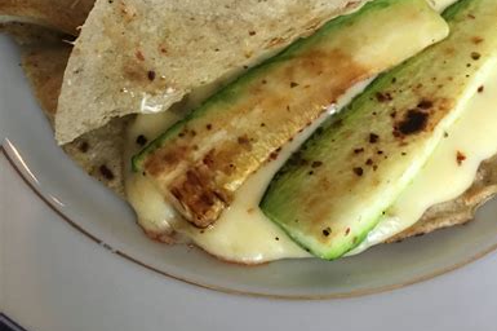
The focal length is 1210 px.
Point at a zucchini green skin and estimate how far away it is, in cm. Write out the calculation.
Position in the image: (279, 102)
Opposite edges: (160, 188), (424, 1)
Size in pixels = sqrt((424 - 160)**2 + (188 - 1)**2) = 324 px
True size ~ 7.7 cm
Depth = focal length * true size / size in pixels = 1210 * 7.7 / 324 = 28.8 cm
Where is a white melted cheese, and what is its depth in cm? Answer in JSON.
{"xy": [466, 133], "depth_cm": 29.3}
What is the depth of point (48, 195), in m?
0.282
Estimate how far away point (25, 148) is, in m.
0.288
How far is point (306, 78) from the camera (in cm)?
29.0
